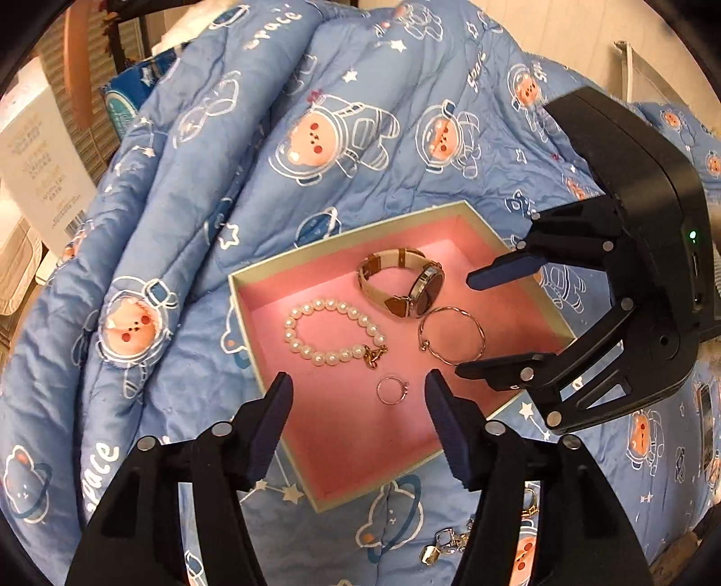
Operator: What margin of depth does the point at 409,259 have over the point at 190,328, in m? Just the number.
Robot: 0.04
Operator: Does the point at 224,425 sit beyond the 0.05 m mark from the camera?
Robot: yes
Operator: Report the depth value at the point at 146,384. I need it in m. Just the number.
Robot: 0.16
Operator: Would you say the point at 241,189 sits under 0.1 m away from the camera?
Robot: no
